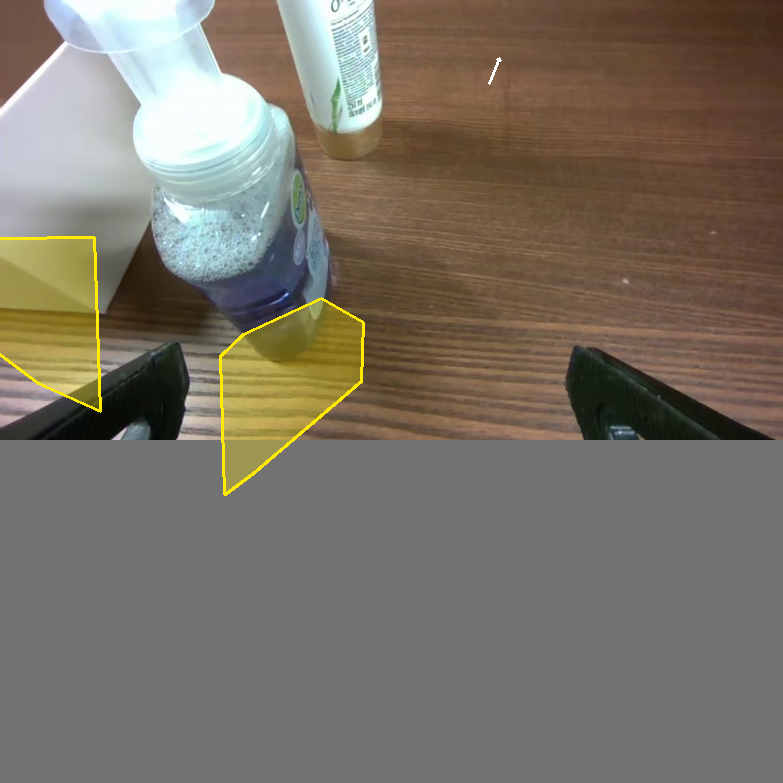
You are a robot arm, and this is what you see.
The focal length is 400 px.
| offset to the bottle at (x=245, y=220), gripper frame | Left: 4.6 cm, up: 1.7 cm, forward: 4.4 cm. |
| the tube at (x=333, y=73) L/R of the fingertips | Left. |
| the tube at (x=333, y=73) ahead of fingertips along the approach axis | 16.6 cm. |
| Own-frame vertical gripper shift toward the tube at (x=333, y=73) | Up. |
